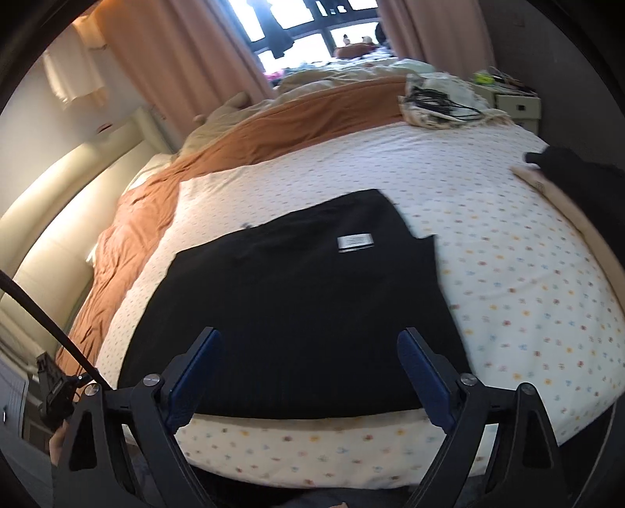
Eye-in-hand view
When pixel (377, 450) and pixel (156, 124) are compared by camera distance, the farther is pixel (156, 124).
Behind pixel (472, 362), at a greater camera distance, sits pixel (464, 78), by 85.4 centimetres.
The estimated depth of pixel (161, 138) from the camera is 148.8 centimetres.
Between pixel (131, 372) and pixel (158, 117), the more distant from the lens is pixel (158, 117).
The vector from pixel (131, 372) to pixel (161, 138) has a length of 184.5 centimetres.
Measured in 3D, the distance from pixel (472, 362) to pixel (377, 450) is 13.4 centimetres.
